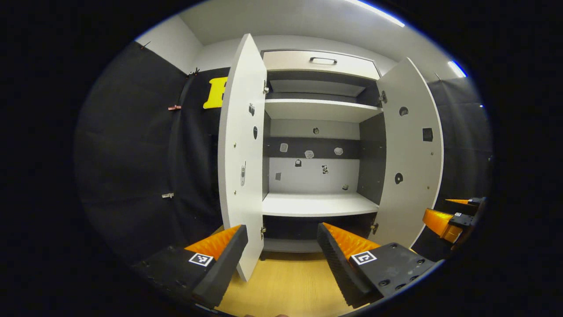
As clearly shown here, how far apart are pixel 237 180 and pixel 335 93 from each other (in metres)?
0.692

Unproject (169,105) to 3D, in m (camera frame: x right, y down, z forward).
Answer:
(-0.821, -0.457, 0.719)

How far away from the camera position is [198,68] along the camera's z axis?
0.761m

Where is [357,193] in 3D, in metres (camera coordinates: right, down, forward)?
(0.421, 0.206, 0.675)

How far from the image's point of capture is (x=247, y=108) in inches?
11.73

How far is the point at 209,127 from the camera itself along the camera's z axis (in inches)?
30.88

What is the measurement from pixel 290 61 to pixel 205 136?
0.684 meters

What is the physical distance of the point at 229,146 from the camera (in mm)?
230

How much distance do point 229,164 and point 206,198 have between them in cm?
76.3

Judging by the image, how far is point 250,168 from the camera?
1.123 feet

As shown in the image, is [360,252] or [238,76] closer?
[360,252]

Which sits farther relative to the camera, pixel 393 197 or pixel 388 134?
pixel 388 134

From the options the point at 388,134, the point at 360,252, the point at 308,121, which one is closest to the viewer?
the point at 360,252

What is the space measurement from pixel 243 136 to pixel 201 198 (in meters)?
0.780

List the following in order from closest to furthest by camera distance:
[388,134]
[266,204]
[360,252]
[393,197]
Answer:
[360,252], [393,197], [388,134], [266,204]

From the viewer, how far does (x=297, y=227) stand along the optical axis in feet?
2.325

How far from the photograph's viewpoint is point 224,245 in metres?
0.093

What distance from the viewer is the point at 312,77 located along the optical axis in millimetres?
480

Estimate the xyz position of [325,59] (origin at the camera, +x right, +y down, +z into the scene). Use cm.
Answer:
(17.6, -45.3, 40.0)

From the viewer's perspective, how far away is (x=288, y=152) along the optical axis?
707 mm

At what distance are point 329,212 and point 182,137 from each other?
99.0 centimetres

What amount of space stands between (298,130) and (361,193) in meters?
0.503
